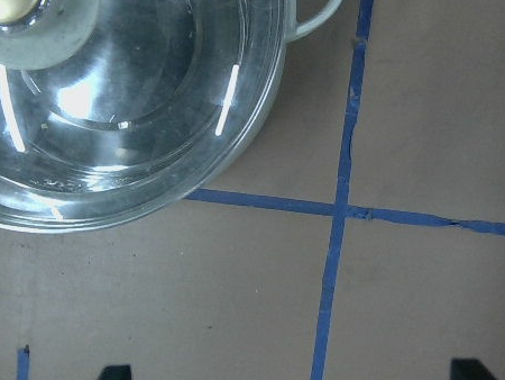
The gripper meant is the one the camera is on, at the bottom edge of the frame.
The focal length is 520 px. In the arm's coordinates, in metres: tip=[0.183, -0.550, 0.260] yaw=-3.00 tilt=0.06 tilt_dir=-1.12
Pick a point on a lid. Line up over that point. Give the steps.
Lid: pixel (88, 65)
Going straight down, the gripper lands at: (271, 238)
Gap right in the image: about -0.128 m
Gap up in the image: about 0.132 m
Image right, in the arm's axes = (cos(yaw), sin(yaw)) = (cos(-3.00), sin(-3.00)) = (-0.990, -0.141)
Image up, in the arm's axes = (-sin(yaw), cos(yaw)) = (0.141, -0.990)
Move = gap right * image right + gap up * image up = -0.128 * (-0.990, -0.141) + 0.132 * (0.141, -0.990) = (0.145, -0.113) m
New position = tip + move = (0.183, -0.550) + (0.145, -0.113) = (0.328, -0.663) m
Distance to move = sqrt(0.145^2 + (-0.113)^2) = 0.184 m
Lined up already (within 0.02 m)? 0.184 >= 0.02, so no
